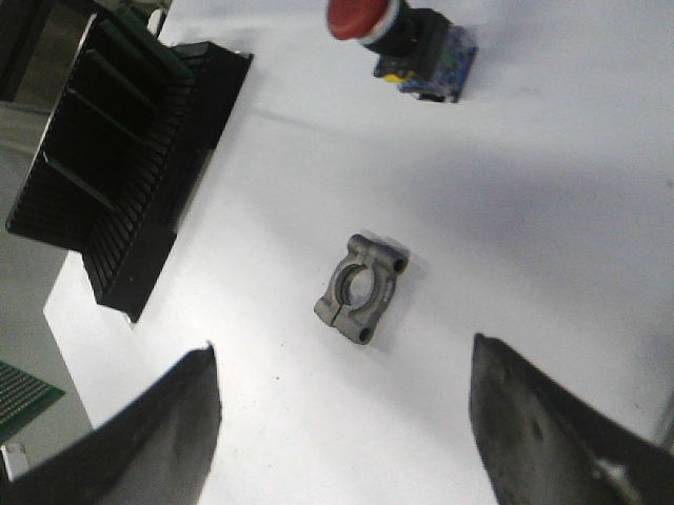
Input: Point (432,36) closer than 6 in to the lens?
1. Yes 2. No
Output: 2. No
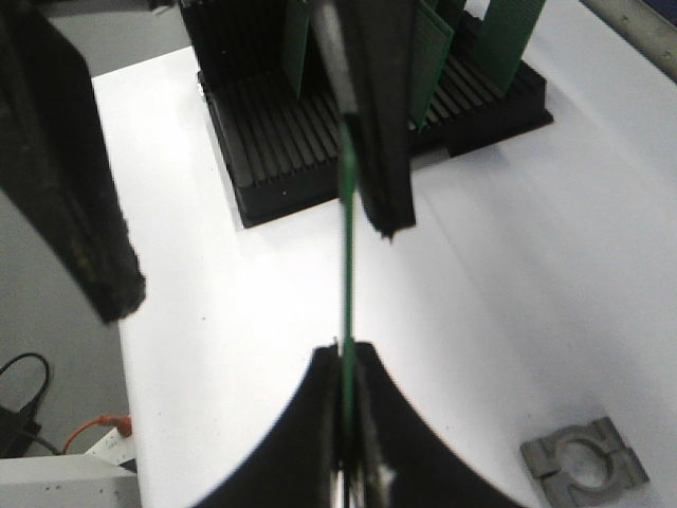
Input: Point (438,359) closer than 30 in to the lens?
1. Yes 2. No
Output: 1. Yes
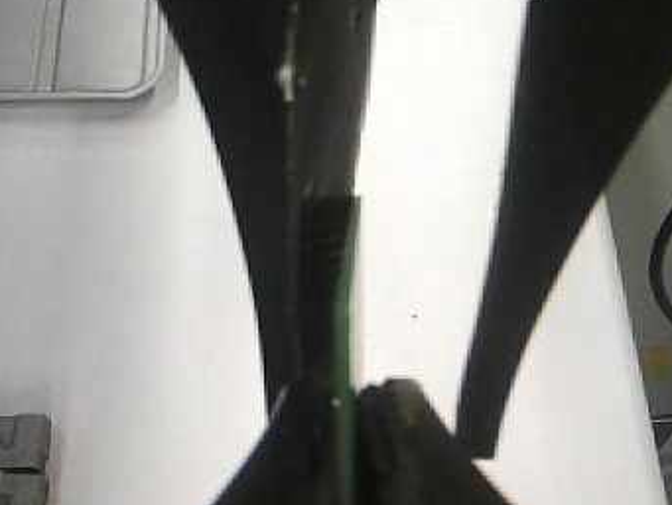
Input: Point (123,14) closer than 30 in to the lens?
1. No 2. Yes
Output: 2. Yes
